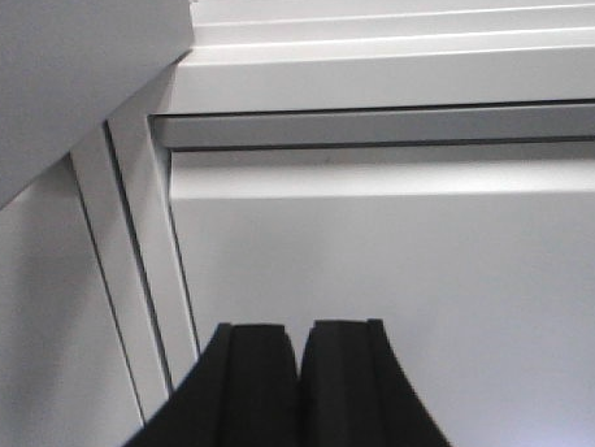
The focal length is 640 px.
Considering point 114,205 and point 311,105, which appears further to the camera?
point 114,205

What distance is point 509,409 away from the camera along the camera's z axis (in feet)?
1.202

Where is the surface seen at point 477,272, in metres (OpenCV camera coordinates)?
(0.089, 0.024, 0.318)

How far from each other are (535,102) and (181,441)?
0.802 ft

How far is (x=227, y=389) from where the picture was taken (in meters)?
0.096

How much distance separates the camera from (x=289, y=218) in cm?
31.4

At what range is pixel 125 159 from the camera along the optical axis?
0.302m

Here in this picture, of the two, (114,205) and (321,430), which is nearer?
(321,430)

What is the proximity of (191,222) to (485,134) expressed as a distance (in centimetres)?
14.6

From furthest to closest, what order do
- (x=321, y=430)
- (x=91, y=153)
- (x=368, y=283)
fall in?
1. (x=368, y=283)
2. (x=91, y=153)
3. (x=321, y=430)

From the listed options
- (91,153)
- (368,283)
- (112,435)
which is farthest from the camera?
(112,435)

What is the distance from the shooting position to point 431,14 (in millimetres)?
288

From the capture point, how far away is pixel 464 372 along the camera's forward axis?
35.4 cm

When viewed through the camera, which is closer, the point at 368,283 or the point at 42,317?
the point at 368,283

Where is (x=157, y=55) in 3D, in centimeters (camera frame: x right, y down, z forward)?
(-5.5, -6.6, 25.1)

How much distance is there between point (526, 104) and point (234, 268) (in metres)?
0.161

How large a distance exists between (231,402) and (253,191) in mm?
221

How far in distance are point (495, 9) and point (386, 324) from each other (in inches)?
6.49

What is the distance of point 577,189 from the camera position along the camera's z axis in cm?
29.0

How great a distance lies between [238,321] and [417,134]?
0.469 ft

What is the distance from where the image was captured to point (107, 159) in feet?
0.998

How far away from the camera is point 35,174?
18.3 centimetres

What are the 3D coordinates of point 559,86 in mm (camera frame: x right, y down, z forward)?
(110, -58, 269)
